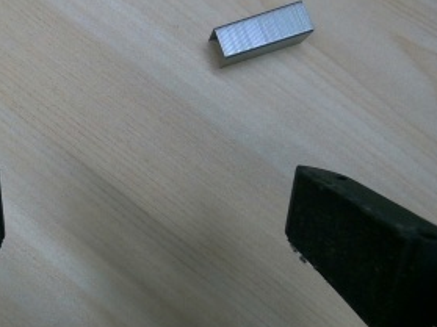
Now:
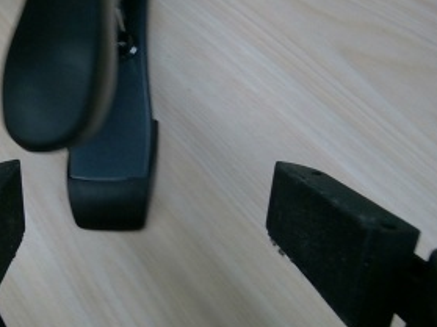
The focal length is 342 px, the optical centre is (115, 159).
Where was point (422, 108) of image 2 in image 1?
out of view
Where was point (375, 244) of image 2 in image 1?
on the gripper
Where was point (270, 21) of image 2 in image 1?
out of view
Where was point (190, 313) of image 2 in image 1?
out of view
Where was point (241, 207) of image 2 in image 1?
out of view
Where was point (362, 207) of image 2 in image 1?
on the gripper
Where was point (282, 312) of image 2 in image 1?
[26, 206]
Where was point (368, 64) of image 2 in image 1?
out of view
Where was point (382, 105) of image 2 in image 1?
out of view
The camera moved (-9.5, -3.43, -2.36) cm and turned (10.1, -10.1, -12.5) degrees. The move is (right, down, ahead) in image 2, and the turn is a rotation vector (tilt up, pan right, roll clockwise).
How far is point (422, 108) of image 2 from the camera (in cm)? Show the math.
Same point in image 1: out of view, so can't triangulate
Depth by eye: about 17.3 cm
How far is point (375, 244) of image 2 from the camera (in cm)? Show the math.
Same point in image 1: it moves with the camera, so can't triangulate
Depth by eye: about 6.2 cm
